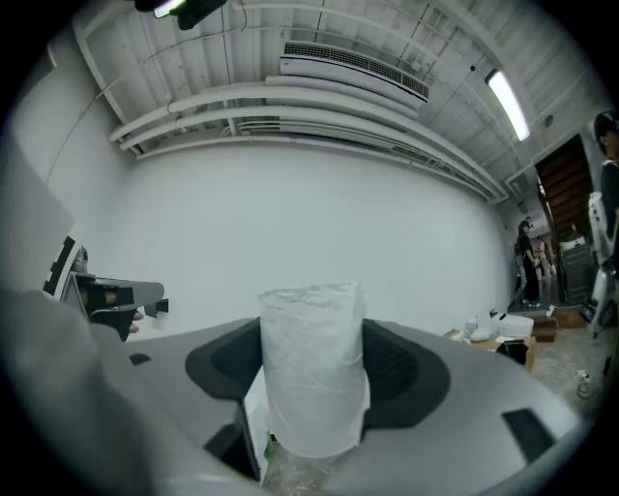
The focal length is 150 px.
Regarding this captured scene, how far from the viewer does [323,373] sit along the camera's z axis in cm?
6.5

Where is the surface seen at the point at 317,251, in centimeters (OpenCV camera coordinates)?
(3.7, 4.2, 107.7)

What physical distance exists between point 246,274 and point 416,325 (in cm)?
150.7

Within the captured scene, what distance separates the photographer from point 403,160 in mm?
1336

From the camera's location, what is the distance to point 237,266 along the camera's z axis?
971 millimetres

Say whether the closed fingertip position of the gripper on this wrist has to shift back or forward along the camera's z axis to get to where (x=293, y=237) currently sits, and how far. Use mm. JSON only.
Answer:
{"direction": "forward", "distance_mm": 967}

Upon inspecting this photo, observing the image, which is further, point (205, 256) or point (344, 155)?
point (344, 155)

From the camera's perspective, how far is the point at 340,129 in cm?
116.0

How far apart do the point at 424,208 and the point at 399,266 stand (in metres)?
0.78

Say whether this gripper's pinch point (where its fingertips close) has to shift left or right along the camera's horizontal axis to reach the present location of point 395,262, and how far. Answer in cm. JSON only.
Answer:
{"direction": "right", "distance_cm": 71.6}

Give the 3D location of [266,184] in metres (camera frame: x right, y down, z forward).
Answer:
(-0.386, -0.512, 1.139)

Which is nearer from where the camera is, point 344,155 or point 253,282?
point 253,282

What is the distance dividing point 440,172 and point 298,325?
2.36m

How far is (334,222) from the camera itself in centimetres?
114.9

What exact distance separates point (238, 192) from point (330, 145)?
3.090 feet

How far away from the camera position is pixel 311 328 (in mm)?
73

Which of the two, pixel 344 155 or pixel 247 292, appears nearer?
pixel 247 292

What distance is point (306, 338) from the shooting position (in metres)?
0.07

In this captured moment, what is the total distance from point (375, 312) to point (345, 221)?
0.77 meters

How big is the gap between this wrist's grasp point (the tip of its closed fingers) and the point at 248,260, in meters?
1.00

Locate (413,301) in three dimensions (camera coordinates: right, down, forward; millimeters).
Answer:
(898, 499, 1106)

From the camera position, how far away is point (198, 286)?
894 mm

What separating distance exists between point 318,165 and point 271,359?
4.721ft

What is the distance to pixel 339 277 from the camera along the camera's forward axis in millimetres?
1058

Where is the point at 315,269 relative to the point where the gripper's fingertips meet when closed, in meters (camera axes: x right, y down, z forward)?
(0.030, 0.121, 0.939)
